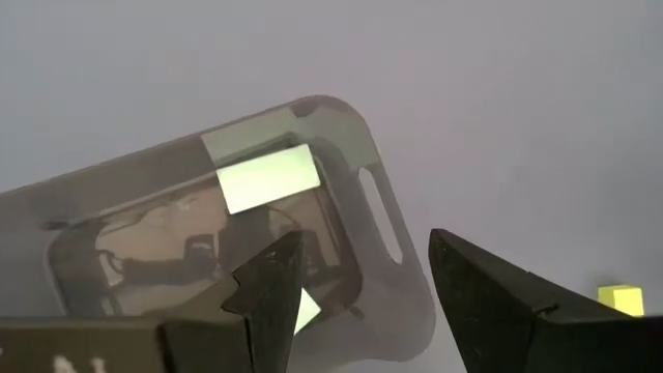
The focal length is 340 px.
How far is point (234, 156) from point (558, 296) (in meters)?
0.20

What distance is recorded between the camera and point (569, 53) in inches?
12.30

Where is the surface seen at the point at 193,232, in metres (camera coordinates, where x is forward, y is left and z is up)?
(0.220, 0.093, -0.028)

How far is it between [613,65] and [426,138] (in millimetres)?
224

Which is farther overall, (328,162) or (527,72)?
(527,72)

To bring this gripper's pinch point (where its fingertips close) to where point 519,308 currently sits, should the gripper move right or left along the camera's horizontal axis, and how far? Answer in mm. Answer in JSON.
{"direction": "right", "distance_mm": 24}

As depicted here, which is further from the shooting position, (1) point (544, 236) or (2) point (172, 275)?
(1) point (544, 236)

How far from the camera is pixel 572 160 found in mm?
307

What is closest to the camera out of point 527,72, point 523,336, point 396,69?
point 523,336

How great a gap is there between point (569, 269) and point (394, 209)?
18.0 centimetres

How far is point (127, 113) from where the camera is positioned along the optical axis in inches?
8.43

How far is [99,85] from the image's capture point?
0.21 m

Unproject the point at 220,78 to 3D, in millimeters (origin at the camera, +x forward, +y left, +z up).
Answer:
(230, 79, 77)

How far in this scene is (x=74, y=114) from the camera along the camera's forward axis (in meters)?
0.21

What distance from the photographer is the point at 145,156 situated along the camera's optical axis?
8.48 inches

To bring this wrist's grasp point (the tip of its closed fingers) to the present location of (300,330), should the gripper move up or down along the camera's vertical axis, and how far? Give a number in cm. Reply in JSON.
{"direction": "down", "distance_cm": 7.9}

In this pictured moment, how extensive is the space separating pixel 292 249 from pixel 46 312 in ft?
0.65

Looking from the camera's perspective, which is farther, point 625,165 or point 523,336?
point 625,165

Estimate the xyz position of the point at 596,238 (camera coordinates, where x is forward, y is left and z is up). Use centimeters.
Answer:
(31.0, -24.4, -4.6)

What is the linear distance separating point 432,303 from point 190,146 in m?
0.21

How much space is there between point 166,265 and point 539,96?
0.33 metres

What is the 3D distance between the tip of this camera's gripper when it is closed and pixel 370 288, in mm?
152

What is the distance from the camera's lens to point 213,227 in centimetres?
22.3

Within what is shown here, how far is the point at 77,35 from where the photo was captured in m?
0.21

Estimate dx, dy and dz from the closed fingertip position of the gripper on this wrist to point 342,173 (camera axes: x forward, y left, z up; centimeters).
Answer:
(14.0, 0.4, 3.1)

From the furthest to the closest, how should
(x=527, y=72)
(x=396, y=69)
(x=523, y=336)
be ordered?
(x=527, y=72) > (x=396, y=69) > (x=523, y=336)

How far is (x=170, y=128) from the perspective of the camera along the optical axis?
0.722ft
